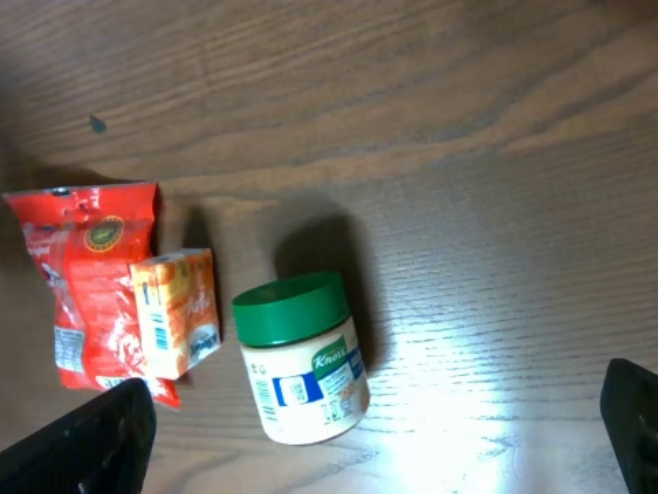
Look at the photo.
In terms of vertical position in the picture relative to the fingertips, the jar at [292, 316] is further up.
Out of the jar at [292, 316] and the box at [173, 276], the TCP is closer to the jar.
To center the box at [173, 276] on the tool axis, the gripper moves 0.121 m left and 0.061 m down.
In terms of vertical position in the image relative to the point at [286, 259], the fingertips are further down.
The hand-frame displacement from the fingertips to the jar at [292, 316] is 0.039 m left, 0.058 m down and 0.123 m forward.
